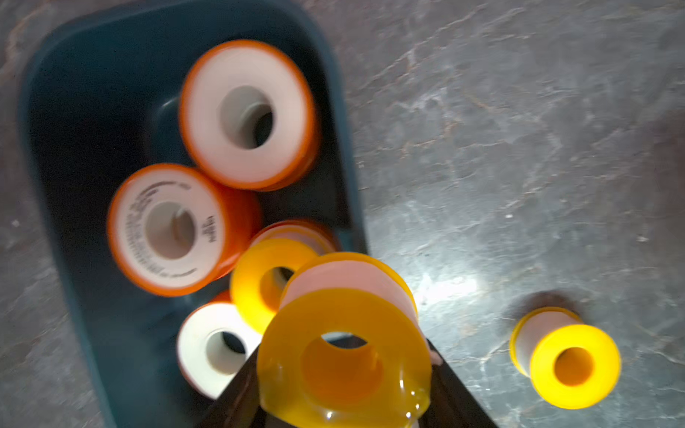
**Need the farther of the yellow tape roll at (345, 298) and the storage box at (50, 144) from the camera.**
storage box

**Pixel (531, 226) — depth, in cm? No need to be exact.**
18

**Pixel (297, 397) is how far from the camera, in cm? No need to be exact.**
8

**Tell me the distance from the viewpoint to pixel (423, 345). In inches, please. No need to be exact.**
3

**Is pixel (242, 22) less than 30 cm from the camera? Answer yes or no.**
yes

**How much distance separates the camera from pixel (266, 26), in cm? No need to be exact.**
12

